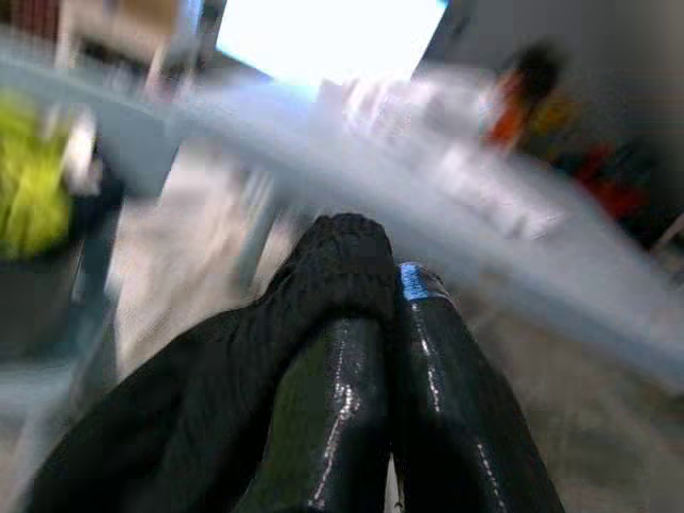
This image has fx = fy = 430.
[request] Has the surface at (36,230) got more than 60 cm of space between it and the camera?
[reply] no
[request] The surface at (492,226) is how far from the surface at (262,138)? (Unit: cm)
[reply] approx. 30.9 cm
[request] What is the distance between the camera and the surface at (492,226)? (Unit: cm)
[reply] approx. 55.8 cm
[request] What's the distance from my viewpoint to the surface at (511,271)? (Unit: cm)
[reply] approx. 48.3 cm
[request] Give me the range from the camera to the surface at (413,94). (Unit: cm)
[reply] approx. 64.3 cm
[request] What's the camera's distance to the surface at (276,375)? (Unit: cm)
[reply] approx. 6.3 cm
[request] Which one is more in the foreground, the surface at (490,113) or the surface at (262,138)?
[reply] the surface at (262,138)
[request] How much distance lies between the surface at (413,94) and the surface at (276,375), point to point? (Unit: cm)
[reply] approx. 64.3 cm
